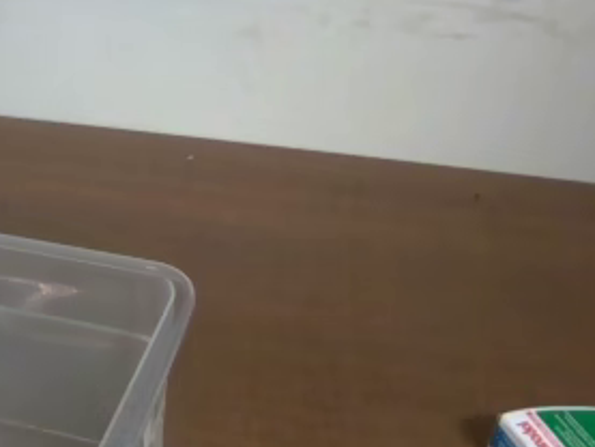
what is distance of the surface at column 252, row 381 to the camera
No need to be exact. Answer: About 36 cm.
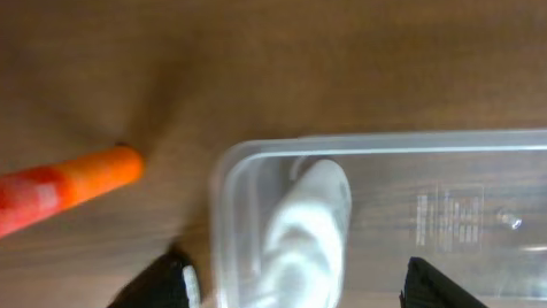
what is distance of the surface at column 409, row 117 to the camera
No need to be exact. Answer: About 23 cm.
